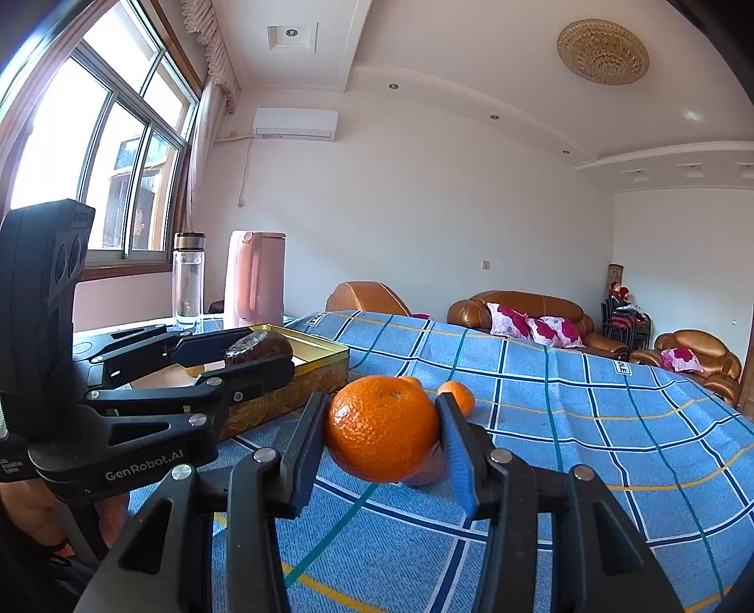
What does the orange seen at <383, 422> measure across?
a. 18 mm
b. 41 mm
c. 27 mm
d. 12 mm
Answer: b
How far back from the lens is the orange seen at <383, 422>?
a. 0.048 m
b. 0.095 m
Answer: b
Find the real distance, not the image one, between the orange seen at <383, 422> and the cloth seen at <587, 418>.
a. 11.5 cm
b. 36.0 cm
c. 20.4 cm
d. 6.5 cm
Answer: b
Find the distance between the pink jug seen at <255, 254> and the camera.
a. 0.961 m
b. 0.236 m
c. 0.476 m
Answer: c
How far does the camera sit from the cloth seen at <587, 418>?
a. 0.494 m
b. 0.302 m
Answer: b
